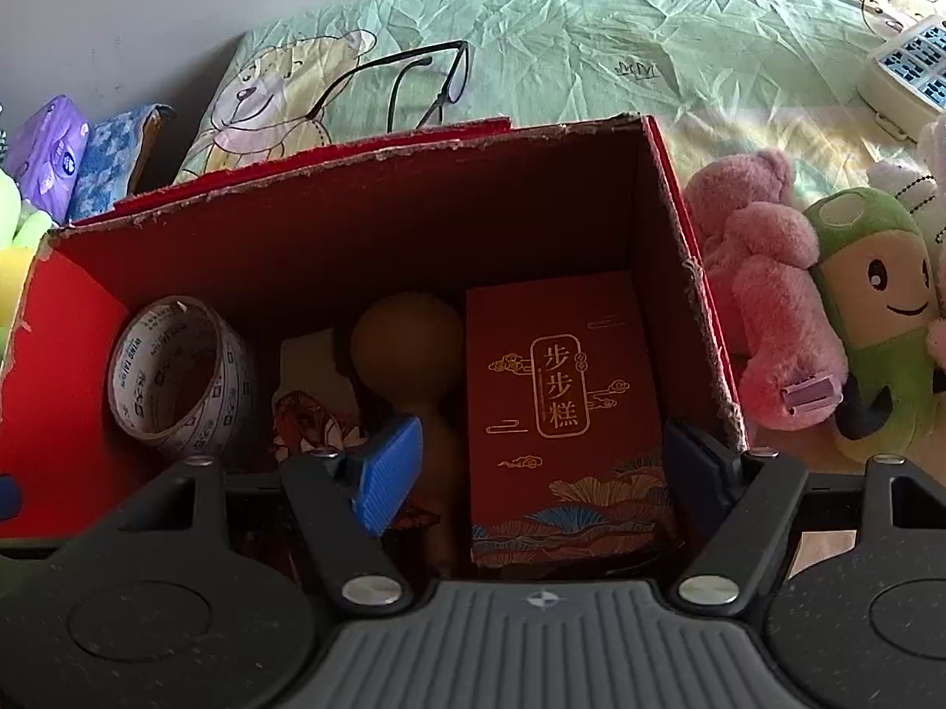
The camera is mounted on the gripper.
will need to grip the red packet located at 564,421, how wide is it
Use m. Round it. About 0.08 metres across.
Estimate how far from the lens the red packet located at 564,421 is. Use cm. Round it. That's 24 centimetres.
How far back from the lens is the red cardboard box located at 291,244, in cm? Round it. 24 centimetres, roughly.
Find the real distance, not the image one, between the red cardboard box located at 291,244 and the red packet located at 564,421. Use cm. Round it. Around 14 centimetres, point to point.
